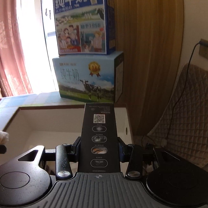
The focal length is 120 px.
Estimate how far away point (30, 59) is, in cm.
129.0
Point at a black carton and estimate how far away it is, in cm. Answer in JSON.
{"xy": [99, 138], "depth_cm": 11.7}
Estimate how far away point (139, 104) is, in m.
0.736
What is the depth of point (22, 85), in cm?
145.9
